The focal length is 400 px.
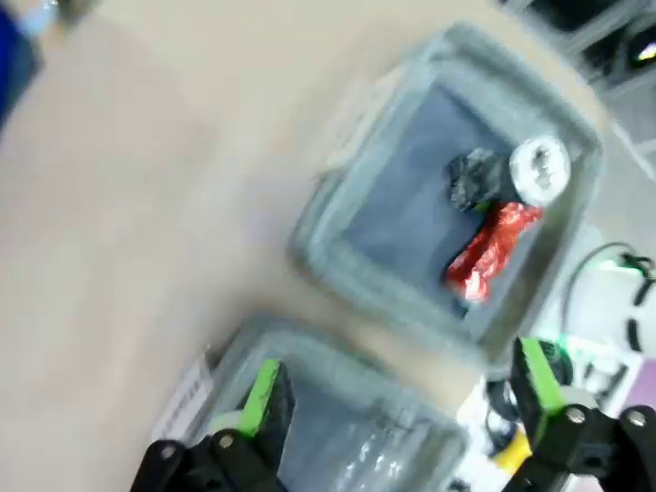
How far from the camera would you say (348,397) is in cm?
37.5

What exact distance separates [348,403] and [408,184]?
22.6 centimetres

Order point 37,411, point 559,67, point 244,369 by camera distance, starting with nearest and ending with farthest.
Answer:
point 244,369 < point 37,411 < point 559,67

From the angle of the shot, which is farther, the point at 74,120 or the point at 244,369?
the point at 74,120

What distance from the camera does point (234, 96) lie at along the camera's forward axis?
1.215 ft

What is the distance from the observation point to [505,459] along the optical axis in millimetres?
522

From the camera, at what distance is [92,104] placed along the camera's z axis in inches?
13.49

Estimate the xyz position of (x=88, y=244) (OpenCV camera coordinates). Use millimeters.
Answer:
(-232, -2, 342)

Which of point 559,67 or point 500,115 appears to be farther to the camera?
point 559,67

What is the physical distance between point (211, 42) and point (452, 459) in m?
0.471

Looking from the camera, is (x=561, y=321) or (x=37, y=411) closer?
(x=37, y=411)

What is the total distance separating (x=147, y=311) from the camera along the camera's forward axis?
0.353m

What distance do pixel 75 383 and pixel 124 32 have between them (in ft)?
1.213

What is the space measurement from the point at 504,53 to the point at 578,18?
128.5 centimetres

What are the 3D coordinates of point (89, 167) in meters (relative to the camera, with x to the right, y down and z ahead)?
(-0.234, -0.077, 0.342)

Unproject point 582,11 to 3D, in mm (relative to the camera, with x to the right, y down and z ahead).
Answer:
(931, -865, 1084)

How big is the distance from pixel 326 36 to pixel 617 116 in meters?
1.687

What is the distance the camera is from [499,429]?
1.837ft

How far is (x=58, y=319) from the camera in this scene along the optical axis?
33.4cm

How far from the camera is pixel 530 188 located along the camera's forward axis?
28.1cm

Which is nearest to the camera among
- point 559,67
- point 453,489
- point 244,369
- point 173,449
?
point 173,449

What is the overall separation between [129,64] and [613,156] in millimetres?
1722

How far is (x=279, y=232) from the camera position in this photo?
0.377 metres
